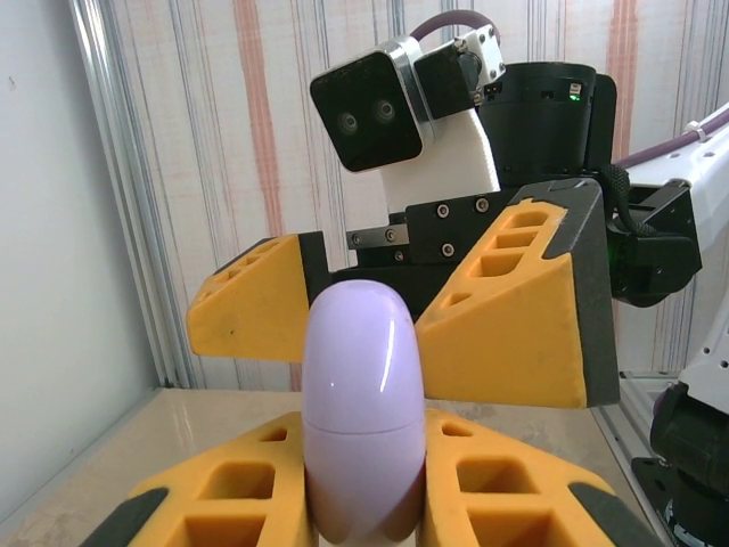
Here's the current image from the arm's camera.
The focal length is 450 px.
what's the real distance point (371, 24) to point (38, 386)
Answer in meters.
Roughly 0.732 meters.
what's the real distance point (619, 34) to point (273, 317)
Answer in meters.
Roughly 0.656 meters.
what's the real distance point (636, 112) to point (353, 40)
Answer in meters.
Roughly 0.414 meters.
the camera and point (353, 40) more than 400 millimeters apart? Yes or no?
Yes.
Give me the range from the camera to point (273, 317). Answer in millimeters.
Roughly 179 millimeters.
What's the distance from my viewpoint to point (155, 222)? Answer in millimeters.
Roughly 785 millimeters.
